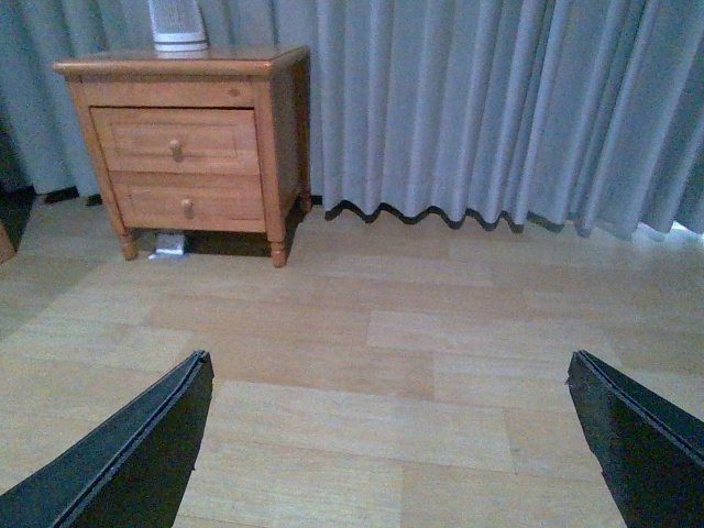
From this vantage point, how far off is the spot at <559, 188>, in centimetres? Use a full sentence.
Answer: From the lens, the spot at <559, 188> is about 121.0 cm away.
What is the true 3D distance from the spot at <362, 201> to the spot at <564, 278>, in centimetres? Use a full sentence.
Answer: distance from the spot at <362, 201> to the spot at <564, 278> is roughly 59.2 cm
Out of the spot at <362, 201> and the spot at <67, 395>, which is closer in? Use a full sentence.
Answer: Between the spot at <362, 201> and the spot at <67, 395>, the one closer to the camera is the spot at <67, 395>.
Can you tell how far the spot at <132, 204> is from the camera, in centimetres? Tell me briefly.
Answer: The spot at <132, 204> is at a depth of 104.2 cm.
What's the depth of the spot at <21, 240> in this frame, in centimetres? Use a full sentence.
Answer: The camera is separated from the spot at <21, 240> by 126.3 cm.
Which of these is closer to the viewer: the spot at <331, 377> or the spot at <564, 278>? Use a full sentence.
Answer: Comparing the spot at <331, 377> with the spot at <564, 278>, the nearer to the camera is the spot at <331, 377>.
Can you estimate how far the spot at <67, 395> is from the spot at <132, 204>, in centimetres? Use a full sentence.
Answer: As the crow flies, the spot at <132, 204> to the spot at <67, 395> is 46.4 cm.
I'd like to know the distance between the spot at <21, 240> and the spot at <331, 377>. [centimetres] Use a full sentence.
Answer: Going straight from the spot at <21, 240> to the spot at <331, 377> covers 106.3 cm.
